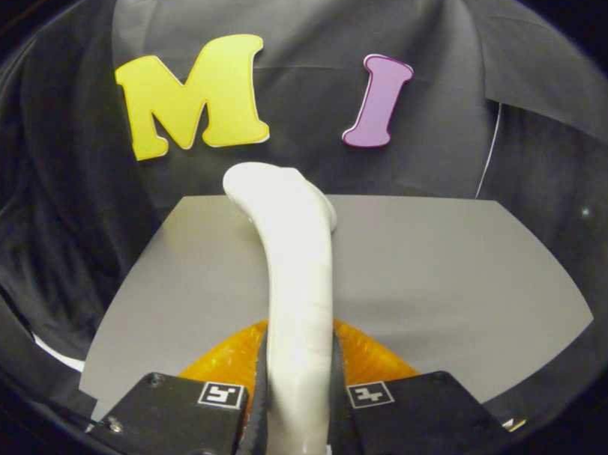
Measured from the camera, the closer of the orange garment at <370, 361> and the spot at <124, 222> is the orange garment at <370, 361>.
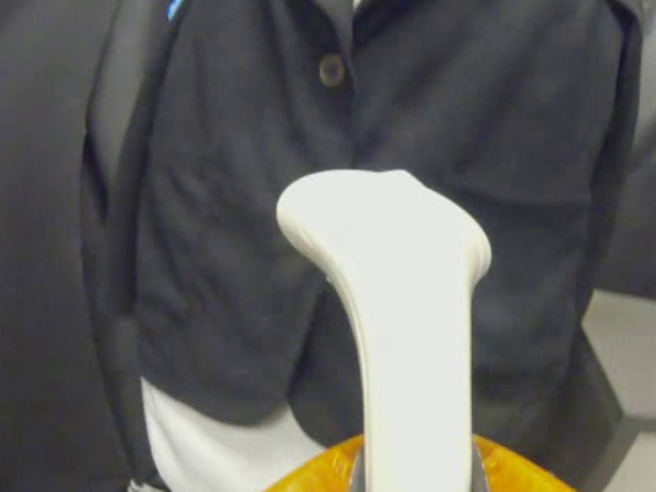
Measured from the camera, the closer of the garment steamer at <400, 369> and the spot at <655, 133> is the garment steamer at <400, 369>.
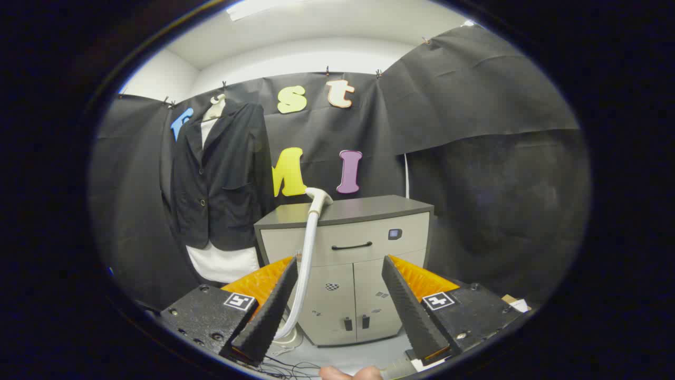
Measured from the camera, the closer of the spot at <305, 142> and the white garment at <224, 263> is the white garment at <224, 263>.
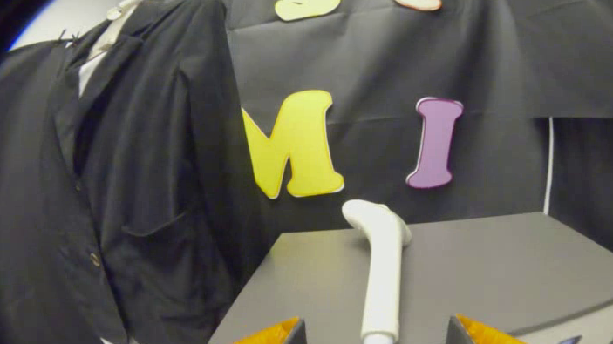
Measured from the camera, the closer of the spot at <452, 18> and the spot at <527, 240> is the spot at <527, 240>.
